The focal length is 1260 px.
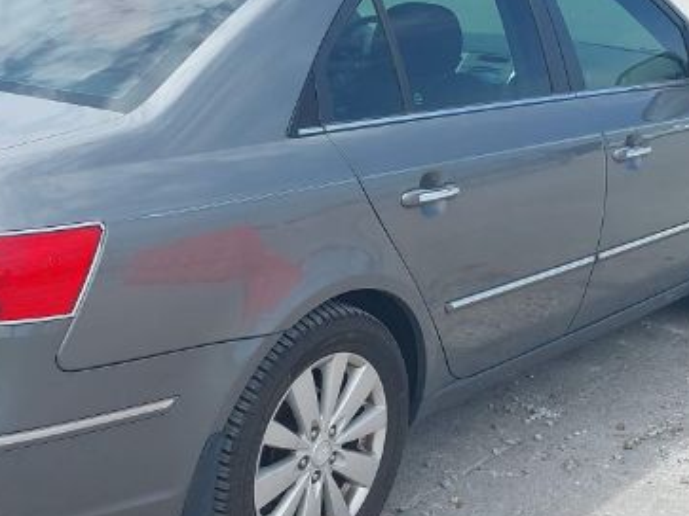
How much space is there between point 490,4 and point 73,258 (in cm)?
191

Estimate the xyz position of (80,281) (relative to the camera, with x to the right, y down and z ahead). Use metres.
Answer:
(-0.53, 0.05, 2.48)

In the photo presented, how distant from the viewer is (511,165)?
11.9 ft

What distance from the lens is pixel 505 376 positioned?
393 cm

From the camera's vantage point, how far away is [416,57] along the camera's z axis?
11.5 ft

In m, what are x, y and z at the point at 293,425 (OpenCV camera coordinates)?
(-0.13, 0.41, 3.07)

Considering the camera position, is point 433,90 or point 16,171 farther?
point 433,90

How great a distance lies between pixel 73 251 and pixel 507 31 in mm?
1895

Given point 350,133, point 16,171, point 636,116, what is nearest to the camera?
point 16,171

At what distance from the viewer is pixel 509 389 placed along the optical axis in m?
4.58

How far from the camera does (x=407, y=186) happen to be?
3263 mm

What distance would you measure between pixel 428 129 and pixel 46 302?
133cm

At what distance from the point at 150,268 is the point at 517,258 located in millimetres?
1451

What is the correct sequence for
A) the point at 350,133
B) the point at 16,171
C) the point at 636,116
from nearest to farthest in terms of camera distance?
the point at 16,171 → the point at 350,133 → the point at 636,116

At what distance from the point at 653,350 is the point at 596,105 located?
1.39 metres

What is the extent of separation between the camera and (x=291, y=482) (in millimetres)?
3076

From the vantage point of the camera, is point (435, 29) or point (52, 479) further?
point (435, 29)

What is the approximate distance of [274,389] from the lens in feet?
9.53

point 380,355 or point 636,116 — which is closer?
point 380,355

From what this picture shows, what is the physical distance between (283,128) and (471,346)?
1.01m

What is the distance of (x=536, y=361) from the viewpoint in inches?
160

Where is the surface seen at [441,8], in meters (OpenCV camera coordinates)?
(0.28, -0.73, 3.70)

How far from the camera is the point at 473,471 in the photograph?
393cm
